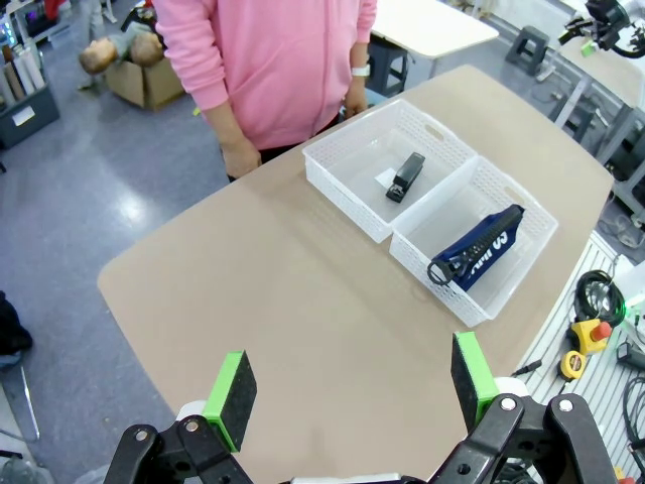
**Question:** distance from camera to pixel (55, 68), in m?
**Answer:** 2.439 m

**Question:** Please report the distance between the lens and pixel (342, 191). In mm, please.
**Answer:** 608 mm

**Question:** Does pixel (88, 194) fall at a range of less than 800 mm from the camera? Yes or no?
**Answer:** no

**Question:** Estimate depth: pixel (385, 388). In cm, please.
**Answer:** 50.8 cm

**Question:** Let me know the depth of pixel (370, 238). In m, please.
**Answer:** 0.642 m

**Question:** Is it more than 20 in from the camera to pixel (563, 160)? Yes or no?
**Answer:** yes

